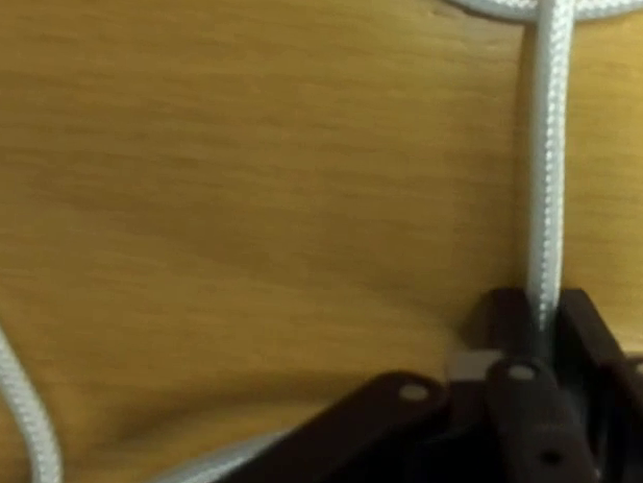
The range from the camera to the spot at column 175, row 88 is 0.165 m.
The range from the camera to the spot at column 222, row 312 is 0.175 m.
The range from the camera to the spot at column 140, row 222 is 0.173 m.
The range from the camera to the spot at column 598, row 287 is 0.166 m.
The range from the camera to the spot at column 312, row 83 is 0.162 m.
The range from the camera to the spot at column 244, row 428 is 0.181 m.
